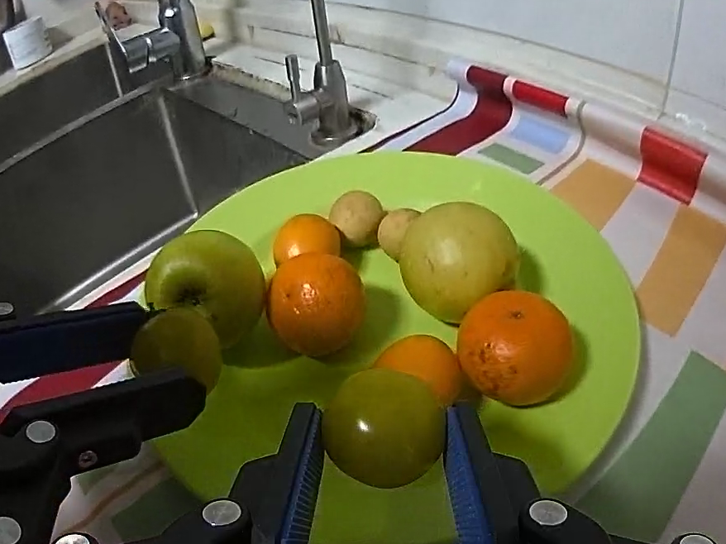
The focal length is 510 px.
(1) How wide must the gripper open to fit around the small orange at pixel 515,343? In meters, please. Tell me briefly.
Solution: The estimated width of the small orange at pixel 515,343 is 0.041 meters.
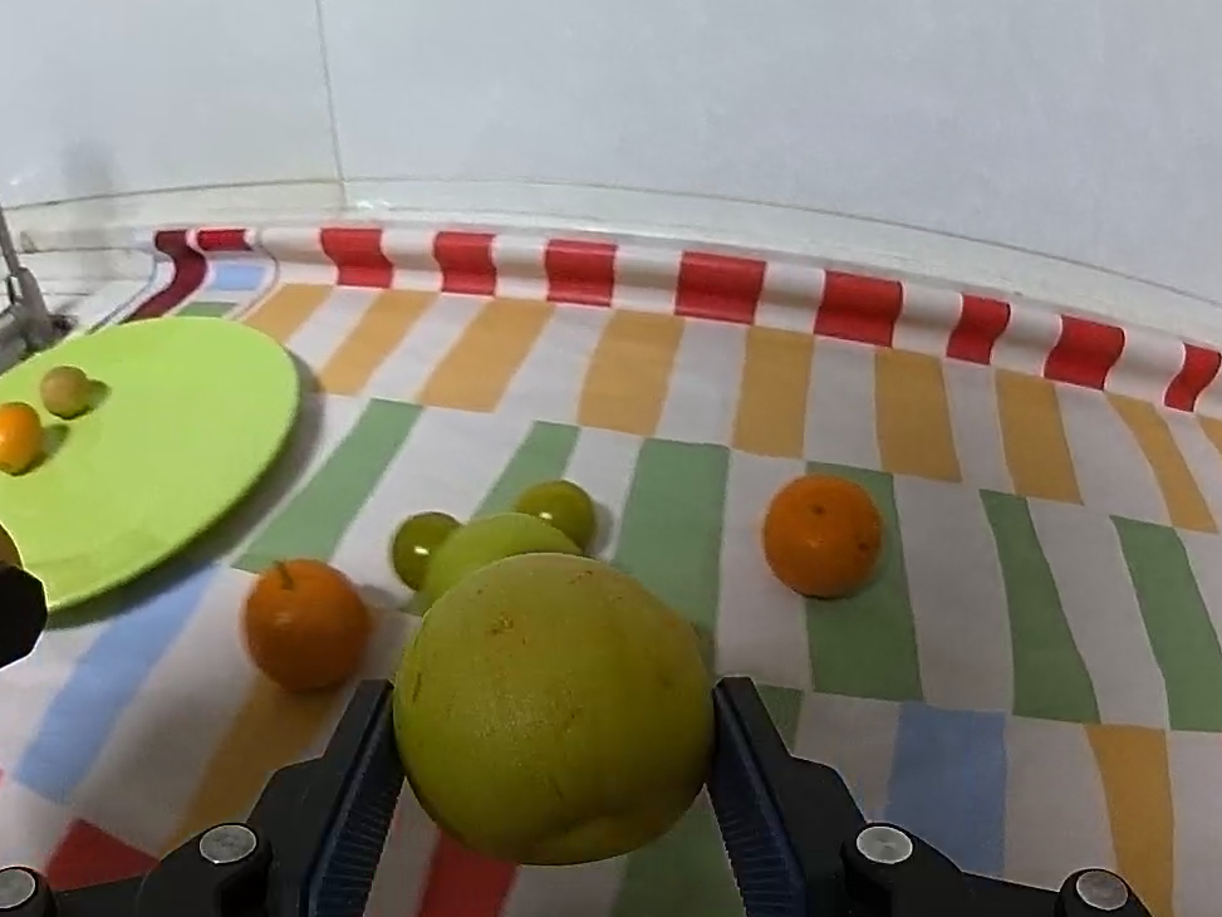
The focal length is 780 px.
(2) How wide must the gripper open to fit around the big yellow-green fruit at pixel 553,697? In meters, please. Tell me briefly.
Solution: The estimated width of the big yellow-green fruit at pixel 553,697 is 0.044 meters.
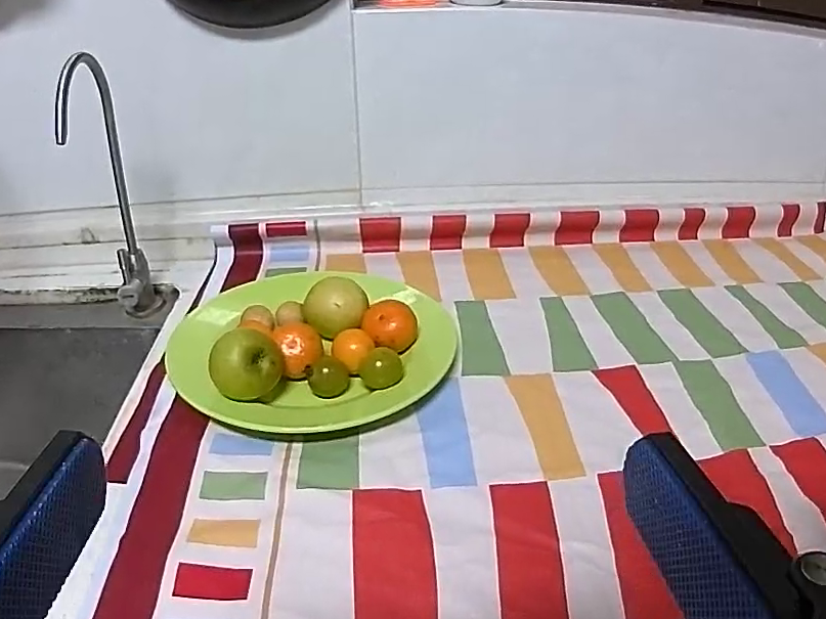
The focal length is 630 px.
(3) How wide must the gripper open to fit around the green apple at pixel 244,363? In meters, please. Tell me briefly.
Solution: The estimated width of the green apple at pixel 244,363 is 0.050 meters.
